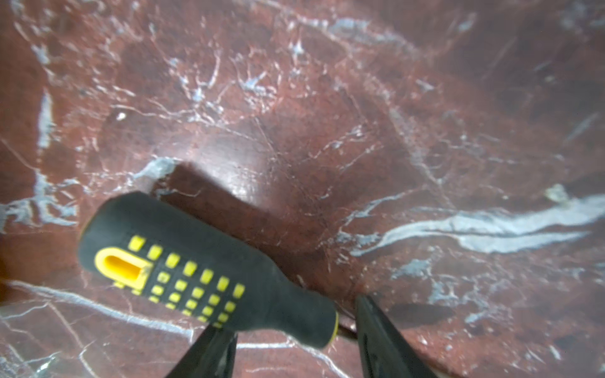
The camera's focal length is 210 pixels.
1. Along its longest axis, how long is the yellow-handled screwdriver at 162,255?
Probably 3.6in.
2. What's the distance to the yellow-handled screwdriver at 162,255 from the camera position?
I'd say 2.6in.
